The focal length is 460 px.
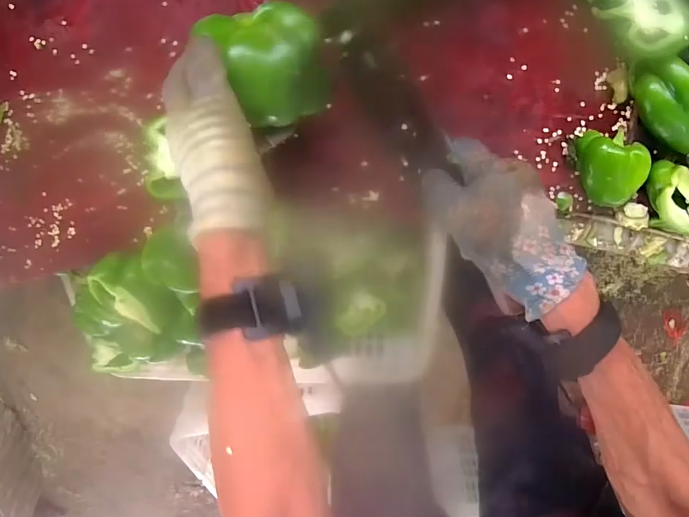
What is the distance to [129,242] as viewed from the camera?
0.443m

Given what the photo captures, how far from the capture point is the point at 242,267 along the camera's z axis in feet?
0.820

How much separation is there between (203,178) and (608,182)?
1.175 ft

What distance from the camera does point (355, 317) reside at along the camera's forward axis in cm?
58.3

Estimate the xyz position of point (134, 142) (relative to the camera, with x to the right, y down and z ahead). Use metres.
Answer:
(-0.202, -0.119, 0.395)

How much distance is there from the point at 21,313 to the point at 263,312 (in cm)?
97.0

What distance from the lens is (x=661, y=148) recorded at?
0.364m

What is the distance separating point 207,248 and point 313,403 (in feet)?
1.661

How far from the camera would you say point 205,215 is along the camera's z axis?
248 mm

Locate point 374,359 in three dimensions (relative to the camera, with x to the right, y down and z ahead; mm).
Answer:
(42, 139, 616)

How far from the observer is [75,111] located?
367mm

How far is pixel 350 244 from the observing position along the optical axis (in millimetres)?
474

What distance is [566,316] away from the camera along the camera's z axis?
0.814 ft

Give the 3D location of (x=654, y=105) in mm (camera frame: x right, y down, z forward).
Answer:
(274, -155, 328)

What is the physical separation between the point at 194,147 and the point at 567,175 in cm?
34.1

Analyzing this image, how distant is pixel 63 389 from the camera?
3.264 ft
